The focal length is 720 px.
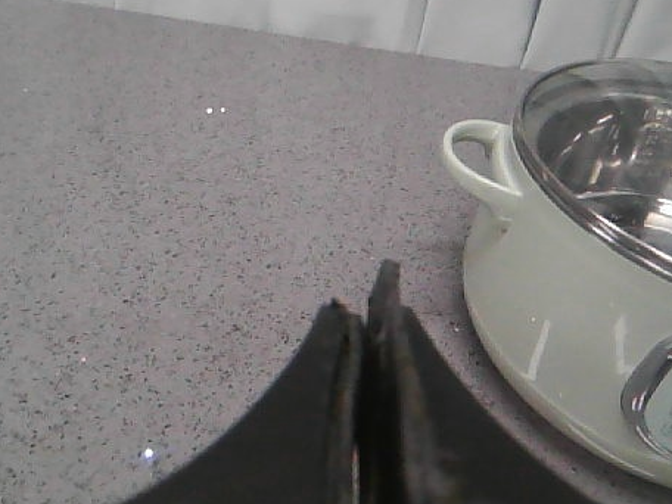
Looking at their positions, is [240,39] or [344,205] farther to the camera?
[240,39]

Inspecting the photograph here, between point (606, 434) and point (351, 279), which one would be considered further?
point (351, 279)

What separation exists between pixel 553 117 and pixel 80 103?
393 millimetres

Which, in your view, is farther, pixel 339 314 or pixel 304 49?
pixel 304 49

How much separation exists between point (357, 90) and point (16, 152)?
0.30m

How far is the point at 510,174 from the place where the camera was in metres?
0.36

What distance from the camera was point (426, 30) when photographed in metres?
0.74

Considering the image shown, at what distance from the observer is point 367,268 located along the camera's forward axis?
18.98 inches

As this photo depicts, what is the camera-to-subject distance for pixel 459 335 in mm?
443

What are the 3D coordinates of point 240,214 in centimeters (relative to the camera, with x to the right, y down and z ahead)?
(-6.7, -2.7, 51.3)

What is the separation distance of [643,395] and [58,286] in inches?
12.82

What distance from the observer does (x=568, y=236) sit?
0.32m

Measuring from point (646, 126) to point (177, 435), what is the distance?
0.32m

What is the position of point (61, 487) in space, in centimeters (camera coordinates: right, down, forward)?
(-12.3, 10.5, 34.6)

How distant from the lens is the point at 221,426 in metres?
0.38

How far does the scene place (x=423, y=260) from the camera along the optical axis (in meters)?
0.49

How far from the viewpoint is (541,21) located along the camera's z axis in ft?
2.37

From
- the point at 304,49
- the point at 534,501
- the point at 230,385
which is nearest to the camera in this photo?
the point at 534,501

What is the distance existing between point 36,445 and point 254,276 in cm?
15.7

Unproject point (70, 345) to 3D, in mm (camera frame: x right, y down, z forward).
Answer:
(-144, 50, 409)

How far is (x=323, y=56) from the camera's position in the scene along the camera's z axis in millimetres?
730

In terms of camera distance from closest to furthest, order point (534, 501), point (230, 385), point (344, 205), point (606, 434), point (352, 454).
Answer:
point (534, 501)
point (352, 454)
point (606, 434)
point (230, 385)
point (344, 205)

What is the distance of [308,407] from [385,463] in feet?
0.04
